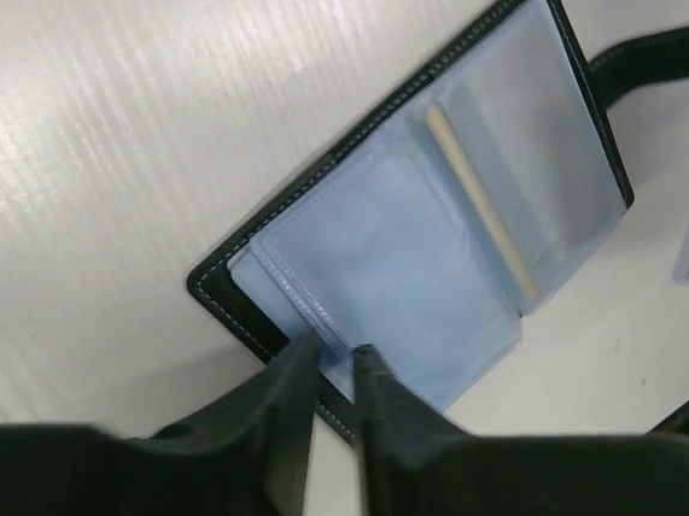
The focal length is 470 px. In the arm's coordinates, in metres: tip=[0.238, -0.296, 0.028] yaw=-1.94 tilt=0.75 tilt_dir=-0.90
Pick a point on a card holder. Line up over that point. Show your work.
Card holder: pixel (486, 163)
Spot straight below the gripper: (327, 353)
Gap right in the image ≈ 0.062 m
Gap up in the image ≈ 0.059 m
Image right, in the arm's axes = (cos(yaw), sin(yaw)) = (cos(-1.94), sin(-1.94)) = (-0.361, -0.933)
Image up, in the arm's axes = (-sin(yaw), cos(yaw)) = (0.933, -0.361)
Move = gap right · image right + gap up · image up = 0.062 · (-0.361, -0.933) + 0.059 · (0.933, -0.361) = (0.033, -0.079) m
Goal = tip + move = (0.238, -0.296) + (0.033, -0.079) = (0.271, -0.375) m
Length of the move = √(0.033² + (-0.079)²) = 0.086 m
Lined up to begin with (within 0.02 m)? 0.086 ≥ 0.02, so no
